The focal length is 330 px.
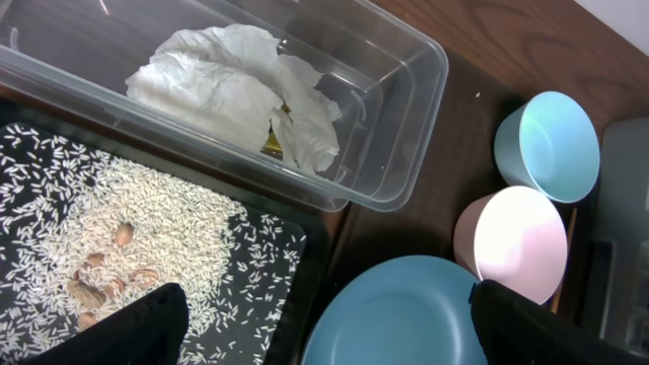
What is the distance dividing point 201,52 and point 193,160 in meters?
0.086

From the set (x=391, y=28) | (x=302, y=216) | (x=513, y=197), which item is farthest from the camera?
(x=513, y=197)

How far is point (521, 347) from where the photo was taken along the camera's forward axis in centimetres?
7.2

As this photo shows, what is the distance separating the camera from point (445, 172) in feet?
1.164

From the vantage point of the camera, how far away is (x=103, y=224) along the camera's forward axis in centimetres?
25.1

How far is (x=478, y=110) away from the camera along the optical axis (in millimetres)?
376

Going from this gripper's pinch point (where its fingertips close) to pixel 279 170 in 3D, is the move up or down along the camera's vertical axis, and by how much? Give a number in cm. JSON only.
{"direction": "up", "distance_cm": 4.2}

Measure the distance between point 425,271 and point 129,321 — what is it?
0.277m

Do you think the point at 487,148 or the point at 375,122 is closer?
the point at 375,122

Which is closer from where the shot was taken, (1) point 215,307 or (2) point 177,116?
(2) point 177,116

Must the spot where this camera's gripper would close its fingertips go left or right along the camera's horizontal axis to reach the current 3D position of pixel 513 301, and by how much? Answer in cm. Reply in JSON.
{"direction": "right", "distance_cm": 4.4}

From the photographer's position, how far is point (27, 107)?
0.244 meters

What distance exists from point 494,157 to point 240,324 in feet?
1.051

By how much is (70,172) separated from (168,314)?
226mm

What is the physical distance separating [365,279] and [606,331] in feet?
0.973

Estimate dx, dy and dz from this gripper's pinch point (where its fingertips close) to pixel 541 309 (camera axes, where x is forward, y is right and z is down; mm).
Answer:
(-25, 47, -6)

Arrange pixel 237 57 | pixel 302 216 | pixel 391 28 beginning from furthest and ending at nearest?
1. pixel 302 216
2. pixel 237 57
3. pixel 391 28

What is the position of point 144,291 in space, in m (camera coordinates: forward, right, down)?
(0.255, -0.142, 0.084)

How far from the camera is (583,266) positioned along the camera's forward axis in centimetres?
40.1

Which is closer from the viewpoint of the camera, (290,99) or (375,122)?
(290,99)

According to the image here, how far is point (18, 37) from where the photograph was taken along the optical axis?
0.247 meters

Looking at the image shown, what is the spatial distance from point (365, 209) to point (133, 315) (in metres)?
0.260

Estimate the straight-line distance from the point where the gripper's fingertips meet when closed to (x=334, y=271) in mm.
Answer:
215

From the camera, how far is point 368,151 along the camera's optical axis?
1.020 feet

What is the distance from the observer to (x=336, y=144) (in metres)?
0.282

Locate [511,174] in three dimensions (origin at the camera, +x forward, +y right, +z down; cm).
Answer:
(35.7, 20.2, -0.9)

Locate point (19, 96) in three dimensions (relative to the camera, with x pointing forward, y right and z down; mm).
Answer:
(244, -230, -65)
